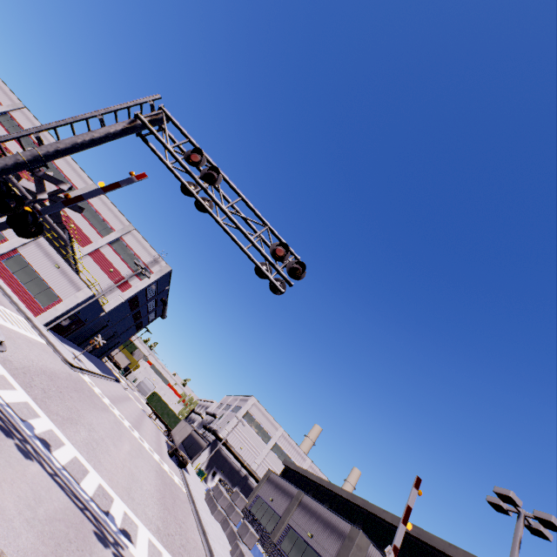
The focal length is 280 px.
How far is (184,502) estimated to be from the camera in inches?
829

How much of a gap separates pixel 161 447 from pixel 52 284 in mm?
22661

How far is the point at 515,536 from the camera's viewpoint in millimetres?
10797

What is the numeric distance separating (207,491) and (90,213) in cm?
3930

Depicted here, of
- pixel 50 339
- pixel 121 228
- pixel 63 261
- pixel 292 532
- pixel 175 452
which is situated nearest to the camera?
pixel 292 532

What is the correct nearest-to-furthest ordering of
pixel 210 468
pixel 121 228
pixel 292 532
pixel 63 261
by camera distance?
1. pixel 292 532
2. pixel 63 261
3. pixel 121 228
4. pixel 210 468

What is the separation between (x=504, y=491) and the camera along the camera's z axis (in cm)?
1122

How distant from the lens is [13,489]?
6.39 meters

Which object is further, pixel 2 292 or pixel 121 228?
pixel 121 228

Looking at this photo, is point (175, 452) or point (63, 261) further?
point (175, 452)

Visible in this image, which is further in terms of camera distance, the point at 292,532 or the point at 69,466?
the point at 292,532

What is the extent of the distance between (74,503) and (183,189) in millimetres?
10415

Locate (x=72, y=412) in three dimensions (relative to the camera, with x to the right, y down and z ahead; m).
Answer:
(-10.74, 7.02, 14.53)

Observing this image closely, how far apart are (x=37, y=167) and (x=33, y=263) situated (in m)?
26.0

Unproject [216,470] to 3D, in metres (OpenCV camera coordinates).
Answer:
(-10.68, 32.92, 47.78)

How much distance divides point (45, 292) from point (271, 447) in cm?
4503

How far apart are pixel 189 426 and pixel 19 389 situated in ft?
104

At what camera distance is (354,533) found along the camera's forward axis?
17875 millimetres

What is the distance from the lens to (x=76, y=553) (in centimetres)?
654

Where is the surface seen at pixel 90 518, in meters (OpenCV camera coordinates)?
(-5.57, 7.12, 8.27)

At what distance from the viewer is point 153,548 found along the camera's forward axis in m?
10.3

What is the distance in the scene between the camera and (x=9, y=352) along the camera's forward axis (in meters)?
13.2

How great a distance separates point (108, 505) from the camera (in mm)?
9898
